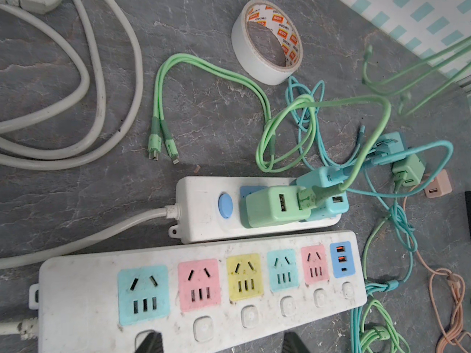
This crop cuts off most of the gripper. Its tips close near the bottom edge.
How far forward along the tool axis does the plug at (274, 207) sit relative to the gripper's fingertips? Round it. Don't use digits. Answer: ten centimetres
Along the tool's pointing axis, how far past the tip is the narrow power strip at (214, 294)? Round it. Don't use digits. Answer: eight centimetres
The plug at (274, 207), left or right of the fingertips, and how much? Round it. Don't use digits. Answer: four centimetres to the right
Is the arm lined up on the narrow power strip at (214, 294), give or take 3 centimetres? Write 1 for yes and 0 for no. Answer: 0
